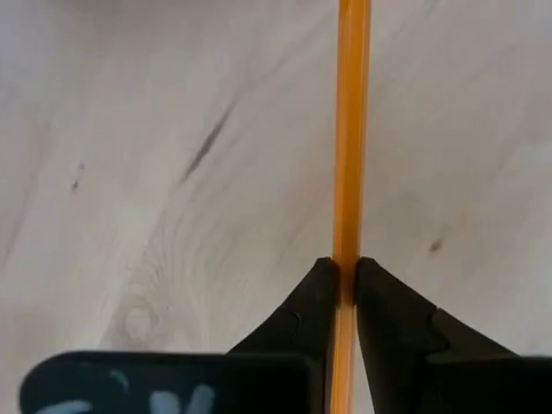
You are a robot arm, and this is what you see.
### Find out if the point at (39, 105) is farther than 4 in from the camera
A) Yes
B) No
A) Yes

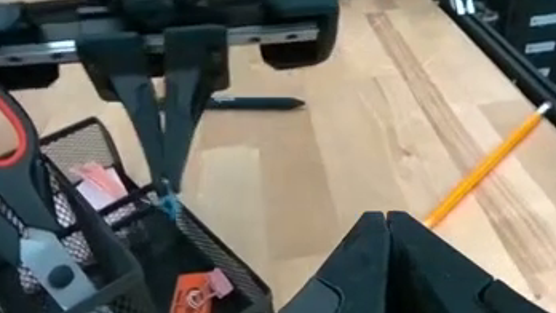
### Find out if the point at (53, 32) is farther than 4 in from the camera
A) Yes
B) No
A) Yes

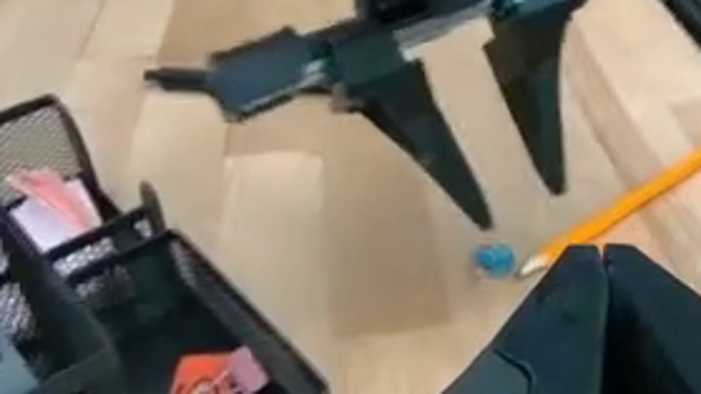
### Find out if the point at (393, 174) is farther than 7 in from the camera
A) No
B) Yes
B) Yes

